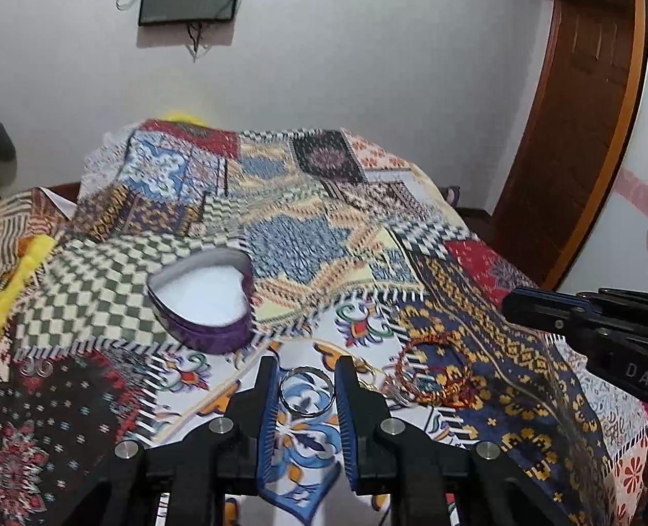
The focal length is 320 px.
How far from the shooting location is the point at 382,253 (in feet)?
1.057

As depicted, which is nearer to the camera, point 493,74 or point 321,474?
point 321,474

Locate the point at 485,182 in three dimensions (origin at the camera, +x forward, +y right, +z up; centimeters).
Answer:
(202.9, 117.5, 59.8)

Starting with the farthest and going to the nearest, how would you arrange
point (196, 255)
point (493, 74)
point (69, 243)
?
1. point (493, 74)
2. point (69, 243)
3. point (196, 255)

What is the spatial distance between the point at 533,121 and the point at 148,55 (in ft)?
7.330

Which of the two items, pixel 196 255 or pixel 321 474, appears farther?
pixel 196 255

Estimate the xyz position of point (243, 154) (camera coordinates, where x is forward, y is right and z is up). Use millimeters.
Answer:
(711, -189, 265)

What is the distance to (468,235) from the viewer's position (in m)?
0.452

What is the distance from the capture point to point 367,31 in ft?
3.931

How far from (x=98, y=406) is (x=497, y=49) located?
7.374 ft

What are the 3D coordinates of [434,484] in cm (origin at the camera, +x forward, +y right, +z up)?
(5.4, 2.5, -4.8)

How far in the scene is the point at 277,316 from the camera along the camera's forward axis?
277mm

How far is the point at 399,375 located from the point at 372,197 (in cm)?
43.1

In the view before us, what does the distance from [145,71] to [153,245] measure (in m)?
1.185

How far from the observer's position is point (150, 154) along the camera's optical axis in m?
0.496

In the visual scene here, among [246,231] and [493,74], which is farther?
[493,74]

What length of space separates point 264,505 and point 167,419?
0.093 meters

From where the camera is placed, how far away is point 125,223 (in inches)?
15.61

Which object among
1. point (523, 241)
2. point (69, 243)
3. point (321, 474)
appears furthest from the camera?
point (523, 241)

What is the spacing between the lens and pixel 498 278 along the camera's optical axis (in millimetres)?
366

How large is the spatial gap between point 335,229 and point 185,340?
0.226 metres

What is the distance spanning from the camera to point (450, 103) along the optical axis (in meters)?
1.560

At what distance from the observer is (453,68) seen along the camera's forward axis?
142.2 centimetres
